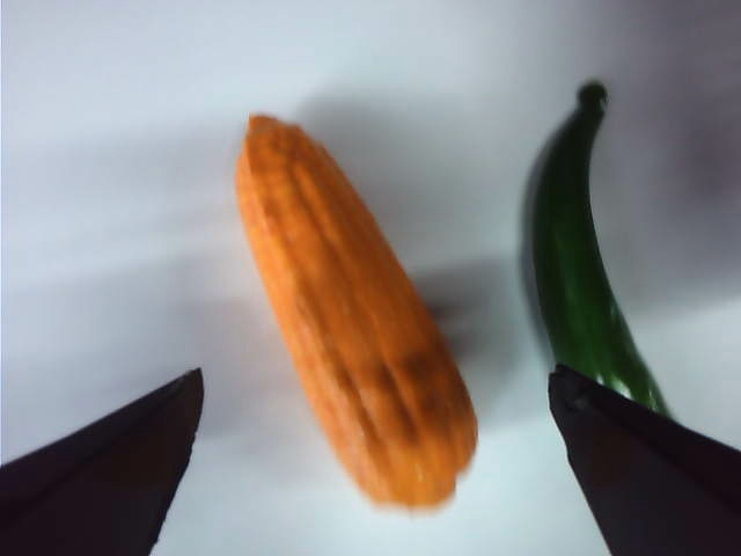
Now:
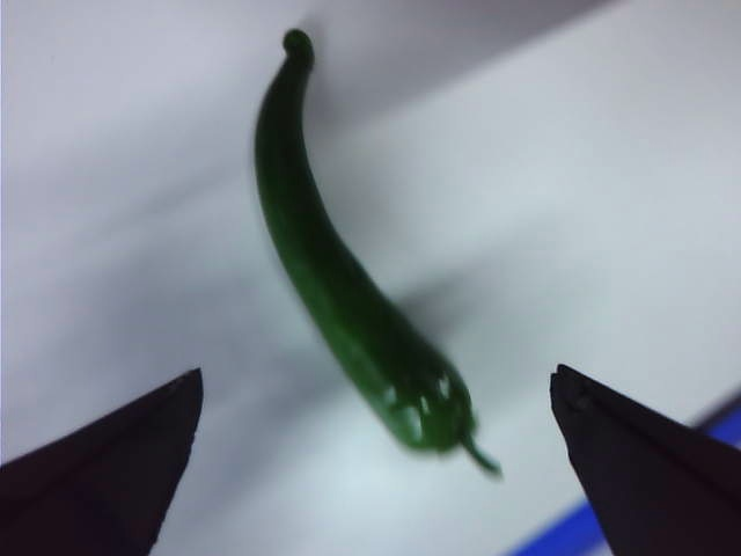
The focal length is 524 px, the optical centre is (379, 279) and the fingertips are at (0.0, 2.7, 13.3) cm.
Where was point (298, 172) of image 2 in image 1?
[581, 213]
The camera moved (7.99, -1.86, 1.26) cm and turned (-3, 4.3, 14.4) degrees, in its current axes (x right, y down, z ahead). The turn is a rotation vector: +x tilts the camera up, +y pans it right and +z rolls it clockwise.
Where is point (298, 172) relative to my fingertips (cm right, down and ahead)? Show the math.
Same point in image 1: (581, 213)
Lens distortion: small
Corrected for the turn = (581, 213) rotated by (3, -4.3, -14.4) degrees = (514, 144)
Disparity in x = 514 - 298 = 216 px
Pixels from centre = 514 - 379 = 135 px
Depth = (focal length * move right - pixels from centre * move ahead) / disparity = (524 * 7.99 - 135 * 1.26) / 216 = (4186.76 - 170.1) / 216 = 4016.66 / 216 = 18.6 cm
Right of the camera = (x - centre x) * depth / focal length = (298 - 379) * 18.6 / 524 = -2.9 cm
Down from the camera = (y - centre y) * depth / focal length = (172 - 279) * 18.6 / 524 = -3.8 cm
From the fingertips = (right, down, depth) - fingertips = (-2.9, -3.8, 18.6) - (0.0, 2.7, 13.3) = (-2.9, -6.5, 5.3) cm
Is that point where the fingertips would close? no
